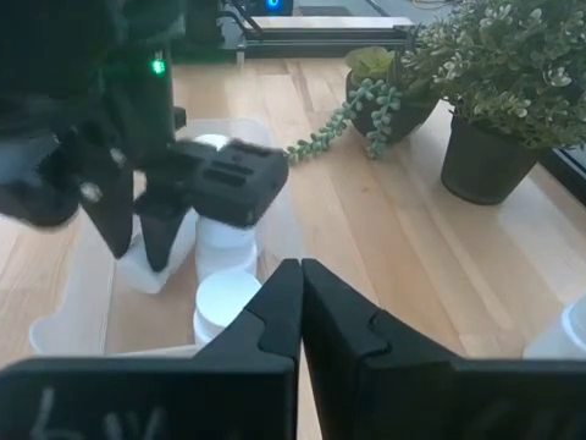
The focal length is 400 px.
1. The spot at (18, 265) is how far from the camera?
Roughly 289 millimetres from the viewpoint.
2. Tell me: the spot at (568, 213) or the spot at (126, 341), which is nearer the camera?
The nearer one is the spot at (126, 341).
3. How far does the spot at (308, 422) lie from the point of view of this shot?
The camera is 231 millimetres from the spot at (308, 422).
